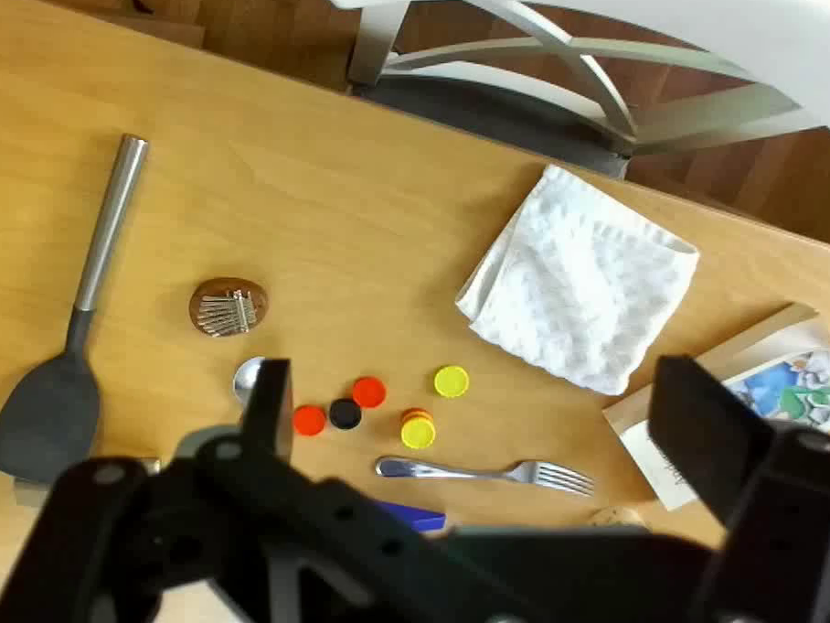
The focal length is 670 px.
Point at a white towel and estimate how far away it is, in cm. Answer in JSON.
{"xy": [584, 281], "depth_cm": 56.4}
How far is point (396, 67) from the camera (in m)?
0.743
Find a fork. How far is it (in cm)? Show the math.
Pixel: (524, 472)
Edges: (378, 460), (593, 481)
Size in the image = sqrt((593 - 378)**2 + (481 - 460)**2) = 216 px
Physical size ~ 21.3 cm
Distance from the camera = focal length * physical size / size in the image = 670 * 21.3 / 216 = 66.1 cm
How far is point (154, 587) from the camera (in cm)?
11.3
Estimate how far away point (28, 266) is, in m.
0.606
